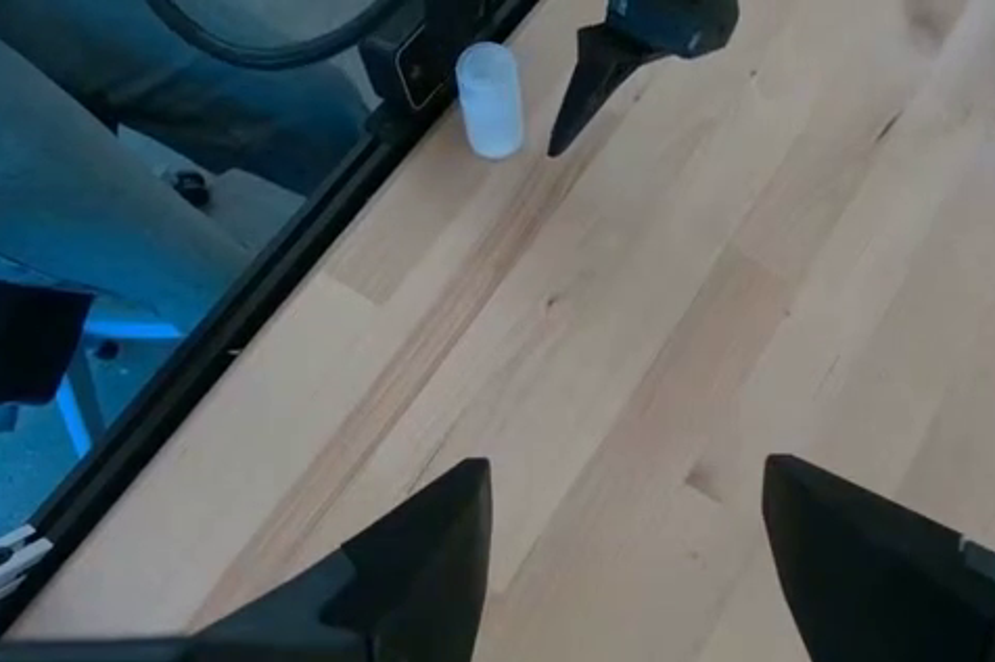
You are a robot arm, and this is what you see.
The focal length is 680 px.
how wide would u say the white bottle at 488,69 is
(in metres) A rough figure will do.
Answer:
0.03 m
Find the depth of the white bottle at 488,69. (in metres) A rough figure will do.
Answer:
0.35 m
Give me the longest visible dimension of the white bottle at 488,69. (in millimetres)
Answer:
62 mm
